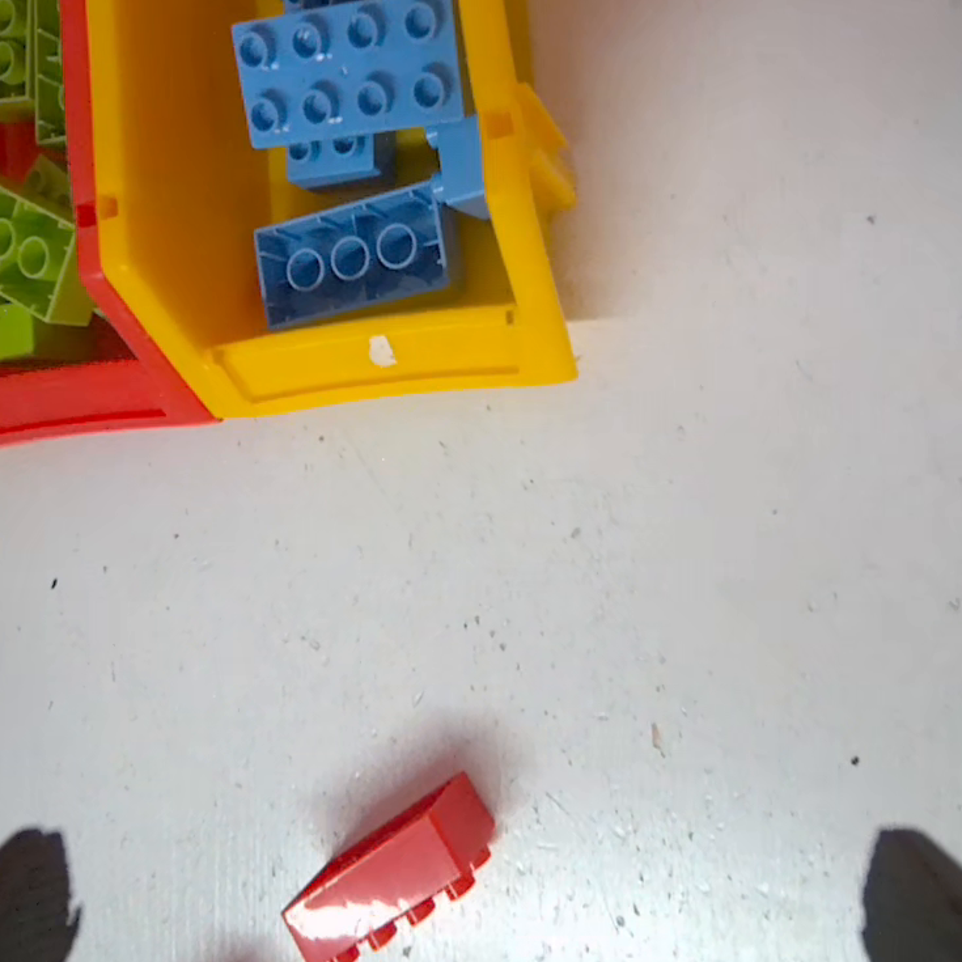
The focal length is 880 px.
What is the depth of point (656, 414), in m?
0.27
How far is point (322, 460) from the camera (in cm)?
31.1
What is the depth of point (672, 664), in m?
0.27
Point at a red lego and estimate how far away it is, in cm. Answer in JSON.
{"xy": [414, 863], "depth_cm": 26.3}
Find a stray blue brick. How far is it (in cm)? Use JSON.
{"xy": [352, 258], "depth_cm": 28.5}
